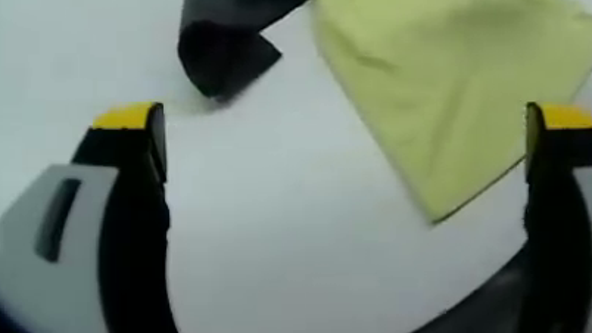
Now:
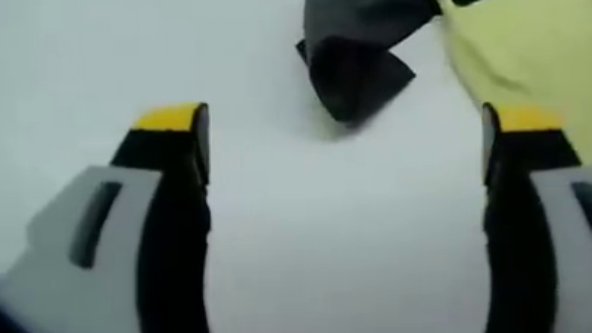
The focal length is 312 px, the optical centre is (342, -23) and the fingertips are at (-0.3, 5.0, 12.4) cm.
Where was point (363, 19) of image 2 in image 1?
[238, 5]
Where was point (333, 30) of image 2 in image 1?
[205, 15]
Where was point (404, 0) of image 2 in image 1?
out of view
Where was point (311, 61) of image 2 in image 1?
[179, 44]
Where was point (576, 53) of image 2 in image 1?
[454, 32]
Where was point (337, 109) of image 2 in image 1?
[205, 86]
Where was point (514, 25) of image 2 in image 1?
[388, 6]
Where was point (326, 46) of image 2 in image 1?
[193, 30]
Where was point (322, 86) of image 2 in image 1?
[191, 66]
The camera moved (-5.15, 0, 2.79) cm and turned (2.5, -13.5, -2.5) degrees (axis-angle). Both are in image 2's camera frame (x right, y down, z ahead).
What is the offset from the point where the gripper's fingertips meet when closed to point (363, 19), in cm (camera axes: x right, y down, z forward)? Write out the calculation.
Same point in image 1: (238, 5)
Lens distortion: too large to triangulate
Estimated depth ≈ 27.6 cm
Right of the camera = (x - centre x) · depth / focal length = (363 - 342) · 27.6 / 312 = 1.9 cm
Down from the camera = (y - centre y) · depth / focal length = (19 - (-23)) · 27.6 / 312 = 3.7 cm
Offset = (right, down, depth) - fingertips = (1.9, 3.7, 27.6) - (-0.3, 5.0, 12.4) = (2.2, -1.3, 15.2) cm
Would the fingertips close on that exact spot? no
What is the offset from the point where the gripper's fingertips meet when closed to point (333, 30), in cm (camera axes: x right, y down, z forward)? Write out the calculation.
Same point in image 1: (205, 15)
Lens distortion: too large to triangulate
Estimated depth ≈ 22.4 cm
Right of the camera = (x - centre x) · depth / focal length = (333 - 342) · 22.4 / 312 = -0.6 cm
Down from the camera = (y - centre y) · depth / focal length = (30 - (-23)) · 22.4 / 312 = 3.8 cm
Offset = (right, down, depth) - fingertips = (-0.6, 3.8, 22.4) - (-0.3, 5.0, 12.4) = (-0.3, -1.2, 10.0) cm
Would the fingertips close on that exact spot? no
